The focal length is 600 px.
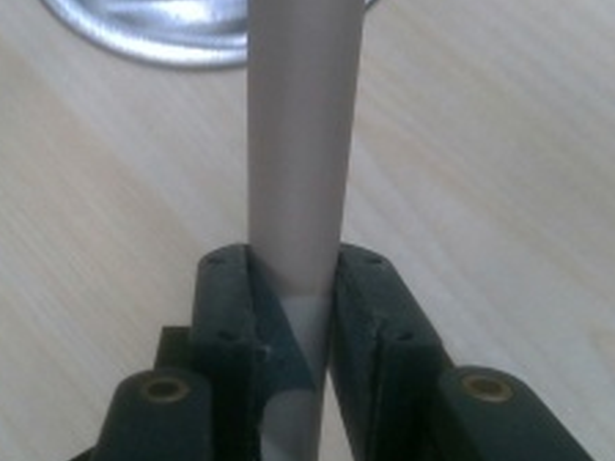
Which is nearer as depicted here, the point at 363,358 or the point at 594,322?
the point at 363,358

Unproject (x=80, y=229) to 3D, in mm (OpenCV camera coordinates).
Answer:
(-71, -1, 179)

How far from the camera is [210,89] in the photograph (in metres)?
0.193

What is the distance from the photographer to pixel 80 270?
0.175 m

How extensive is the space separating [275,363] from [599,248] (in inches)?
5.20

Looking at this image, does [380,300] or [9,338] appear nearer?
[380,300]

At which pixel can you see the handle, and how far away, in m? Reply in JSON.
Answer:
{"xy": [297, 130], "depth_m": 0.078}

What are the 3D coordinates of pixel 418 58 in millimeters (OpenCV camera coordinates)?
(35, -55, 200)

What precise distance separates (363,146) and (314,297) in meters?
0.107

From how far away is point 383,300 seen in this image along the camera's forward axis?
8.3 centimetres

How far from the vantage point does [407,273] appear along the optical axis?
181 millimetres

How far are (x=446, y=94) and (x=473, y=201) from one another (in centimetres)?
3.6

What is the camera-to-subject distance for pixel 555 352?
177 mm

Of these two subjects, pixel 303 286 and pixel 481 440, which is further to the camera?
pixel 303 286

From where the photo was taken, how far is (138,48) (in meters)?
0.193

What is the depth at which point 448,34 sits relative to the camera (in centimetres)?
20.2

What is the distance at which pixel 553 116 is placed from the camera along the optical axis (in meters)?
0.196
